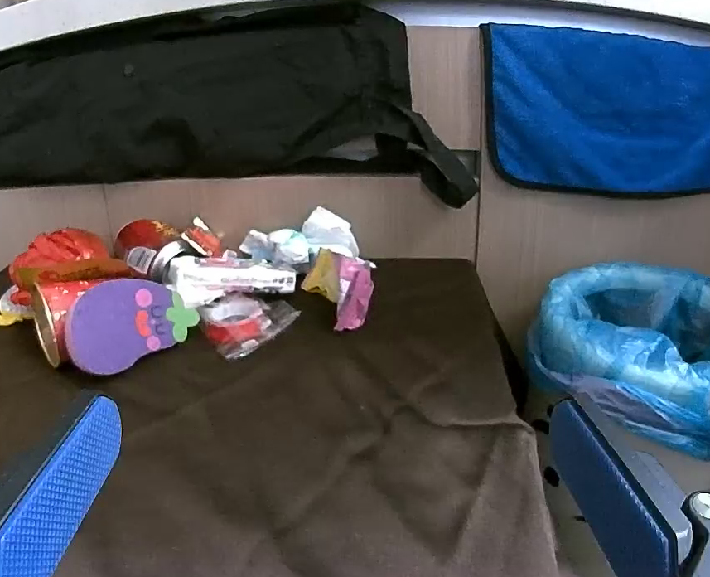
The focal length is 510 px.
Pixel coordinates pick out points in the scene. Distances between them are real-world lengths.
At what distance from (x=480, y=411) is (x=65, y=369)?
324 mm

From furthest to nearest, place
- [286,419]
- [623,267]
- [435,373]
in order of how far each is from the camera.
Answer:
[623,267] → [435,373] → [286,419]

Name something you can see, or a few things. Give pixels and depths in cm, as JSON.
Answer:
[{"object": "black bag", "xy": [167, 99], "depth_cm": 48.6}, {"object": "blue towel", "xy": [623, 107], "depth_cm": 45.1}, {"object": "brown cloth", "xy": [250, 455], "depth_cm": 29.4}, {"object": "pink wrapper", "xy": [354, 293], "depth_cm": 40.2}]

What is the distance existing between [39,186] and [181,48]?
0.277 m

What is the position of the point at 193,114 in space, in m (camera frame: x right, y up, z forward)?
(-0.169, 0.180, 0.492)

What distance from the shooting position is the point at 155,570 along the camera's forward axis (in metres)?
0.213

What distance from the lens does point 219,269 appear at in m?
0.440

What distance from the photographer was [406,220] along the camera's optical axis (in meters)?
0.540

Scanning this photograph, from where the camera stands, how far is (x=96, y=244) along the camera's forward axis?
0.434 metres

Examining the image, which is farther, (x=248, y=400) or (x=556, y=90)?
(x=556, y=90)

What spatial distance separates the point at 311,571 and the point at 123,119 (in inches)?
19.03

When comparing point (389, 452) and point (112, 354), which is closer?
point (389, 452)

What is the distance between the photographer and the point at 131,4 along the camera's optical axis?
43.9 centimetres

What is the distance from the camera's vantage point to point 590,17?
0.436m

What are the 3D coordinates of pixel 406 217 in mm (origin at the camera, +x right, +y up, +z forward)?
(55, 75, 539)

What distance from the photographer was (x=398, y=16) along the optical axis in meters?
0.459

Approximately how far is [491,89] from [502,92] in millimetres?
11

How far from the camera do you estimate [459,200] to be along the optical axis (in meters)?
0.493
